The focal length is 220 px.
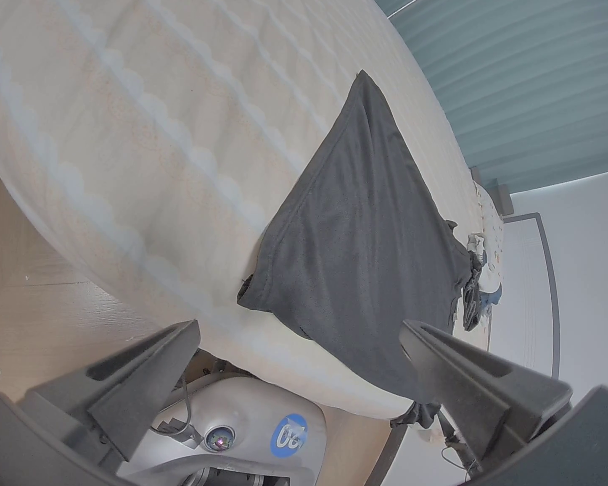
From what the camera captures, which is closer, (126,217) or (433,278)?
(126,217)

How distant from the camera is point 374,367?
0.863ft

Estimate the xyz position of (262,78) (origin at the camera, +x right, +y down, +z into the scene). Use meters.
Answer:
(-0.043, -0.170, 0.187)

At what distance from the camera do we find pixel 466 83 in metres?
1.022

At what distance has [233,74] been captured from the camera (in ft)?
0.537

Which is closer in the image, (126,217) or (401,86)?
(126,217)

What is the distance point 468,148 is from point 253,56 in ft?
6.244

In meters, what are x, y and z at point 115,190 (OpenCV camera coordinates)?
(-0.117, -0.030, 0.106)

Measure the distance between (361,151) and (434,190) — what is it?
35.5 cm

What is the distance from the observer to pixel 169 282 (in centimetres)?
13.0

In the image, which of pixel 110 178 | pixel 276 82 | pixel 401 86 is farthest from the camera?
pixel 401 86

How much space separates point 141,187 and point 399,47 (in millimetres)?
1085

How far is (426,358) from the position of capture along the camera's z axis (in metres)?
0.076

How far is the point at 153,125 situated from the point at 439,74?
5.682 feet

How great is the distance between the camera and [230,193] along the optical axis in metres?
0.158

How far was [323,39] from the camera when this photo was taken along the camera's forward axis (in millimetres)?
273

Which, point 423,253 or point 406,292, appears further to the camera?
point 423,253

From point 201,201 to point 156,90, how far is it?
9.5 centimetres

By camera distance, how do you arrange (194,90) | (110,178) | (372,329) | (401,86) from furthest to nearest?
(401,86) > (372,329) > (194,90) > (110,178)

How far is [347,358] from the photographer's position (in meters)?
0.232

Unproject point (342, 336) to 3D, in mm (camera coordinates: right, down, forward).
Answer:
(41, 100, 224)

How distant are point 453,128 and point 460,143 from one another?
0.478 ft

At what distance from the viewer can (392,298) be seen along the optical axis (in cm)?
29.4
